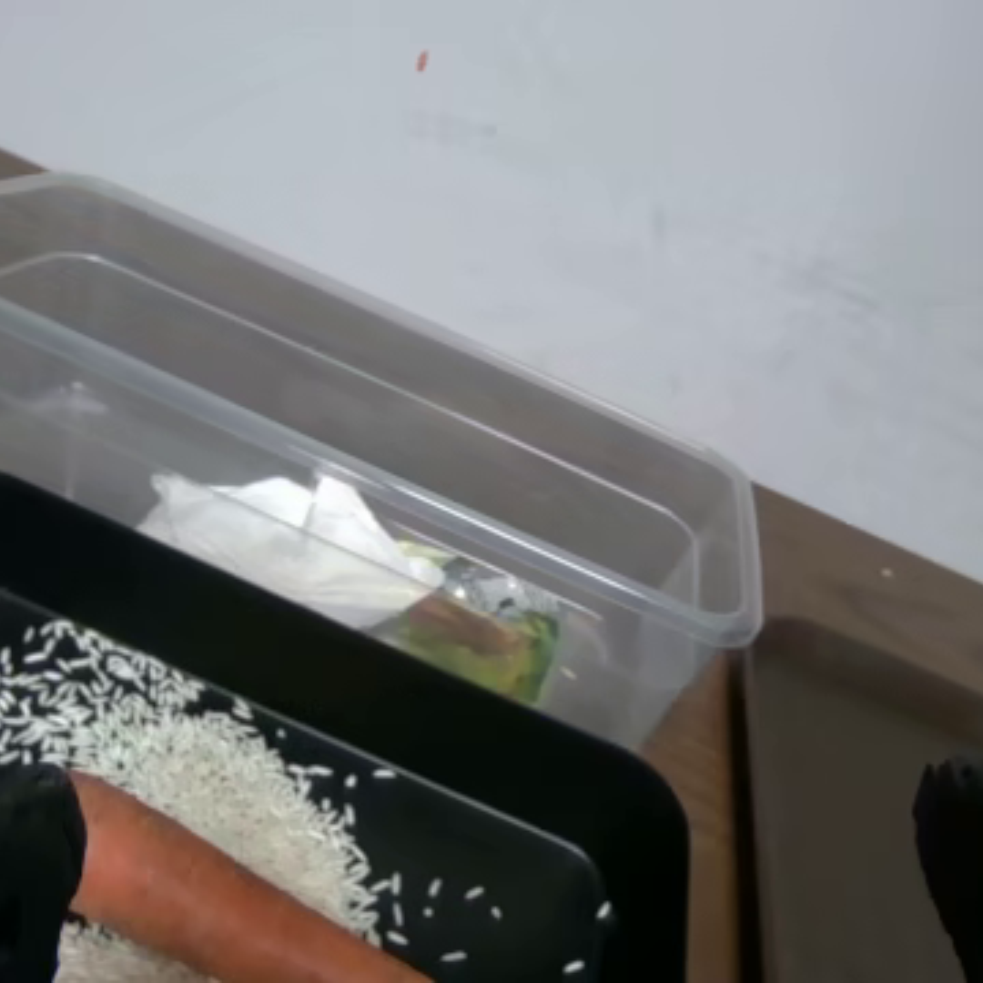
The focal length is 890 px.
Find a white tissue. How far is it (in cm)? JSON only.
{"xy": [298, 542], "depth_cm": 30.7}
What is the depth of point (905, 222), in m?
0.532
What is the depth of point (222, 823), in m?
0.264
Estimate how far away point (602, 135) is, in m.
0.544
